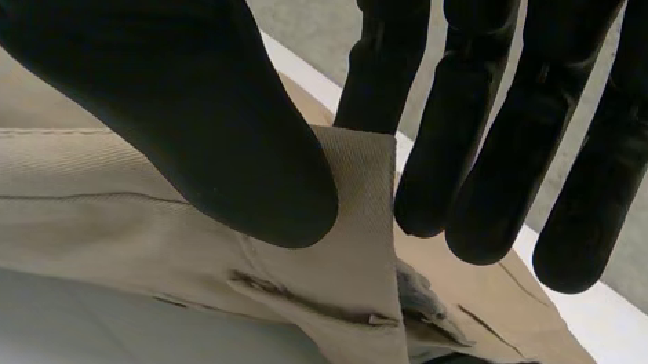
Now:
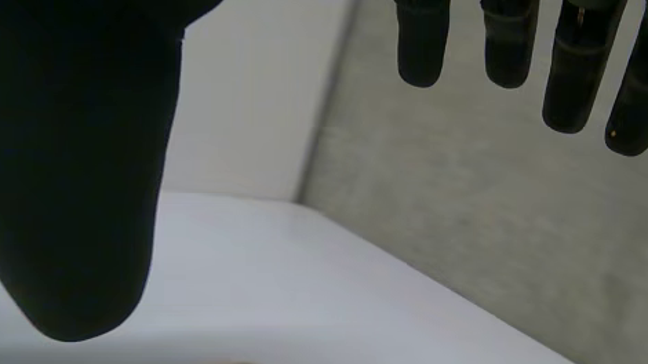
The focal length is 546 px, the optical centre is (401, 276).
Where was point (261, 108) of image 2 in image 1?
out of view
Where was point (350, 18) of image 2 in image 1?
out of view
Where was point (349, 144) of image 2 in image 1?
out of view
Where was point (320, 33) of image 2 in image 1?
out of view
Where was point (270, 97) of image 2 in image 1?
out of view
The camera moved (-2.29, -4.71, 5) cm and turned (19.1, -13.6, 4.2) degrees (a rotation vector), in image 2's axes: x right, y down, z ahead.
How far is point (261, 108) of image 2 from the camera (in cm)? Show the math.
Match in image 1: out of view, so can't triangulate
Depth by eye: about 87.7 cm
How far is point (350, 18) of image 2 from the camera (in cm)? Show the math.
Match in image 1: out of view, so can't triangulate
Depth by eye: about 91.6 cm
